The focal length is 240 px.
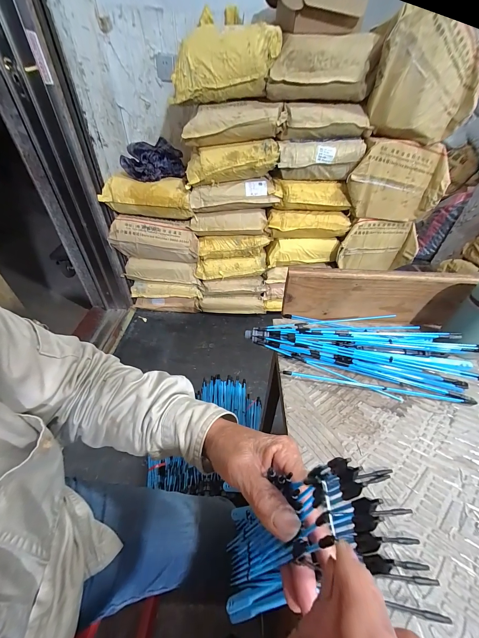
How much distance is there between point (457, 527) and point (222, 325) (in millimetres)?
1382

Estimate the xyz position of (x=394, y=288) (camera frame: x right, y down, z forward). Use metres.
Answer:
(0.254, -0.050, 0.394)

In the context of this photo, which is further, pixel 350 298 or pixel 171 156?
pixel 171 156

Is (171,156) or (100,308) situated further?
(100,308)

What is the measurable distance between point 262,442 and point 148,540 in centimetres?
32.0

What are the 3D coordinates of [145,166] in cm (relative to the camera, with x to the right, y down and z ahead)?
(-42.6, -69.6, 109.5)

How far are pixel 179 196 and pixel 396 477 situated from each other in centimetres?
126.0

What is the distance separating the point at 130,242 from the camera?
1264 millimetres

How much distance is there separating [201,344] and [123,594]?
105.9cm

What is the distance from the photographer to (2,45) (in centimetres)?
79.6

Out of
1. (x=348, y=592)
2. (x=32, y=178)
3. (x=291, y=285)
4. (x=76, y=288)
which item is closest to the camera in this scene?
(x=348, y=592)

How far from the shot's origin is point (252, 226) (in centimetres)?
124.5

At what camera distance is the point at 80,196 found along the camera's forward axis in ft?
3.642

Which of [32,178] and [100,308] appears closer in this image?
[32,178]

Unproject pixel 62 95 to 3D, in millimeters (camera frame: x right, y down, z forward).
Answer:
(-654, -827, 890)

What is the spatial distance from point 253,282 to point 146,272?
617 mm

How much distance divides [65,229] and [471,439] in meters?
1.608

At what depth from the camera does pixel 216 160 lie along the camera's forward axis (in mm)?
1059

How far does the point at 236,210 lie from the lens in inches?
47.26

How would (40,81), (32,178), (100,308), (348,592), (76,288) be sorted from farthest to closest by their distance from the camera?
1. (76,288)
2. (100,308)
3. (32,178)
4. (40,81)
5. (348,592)

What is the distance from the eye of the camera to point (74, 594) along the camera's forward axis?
26.9 cm

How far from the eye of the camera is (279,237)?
1.294m

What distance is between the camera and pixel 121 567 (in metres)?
0.343
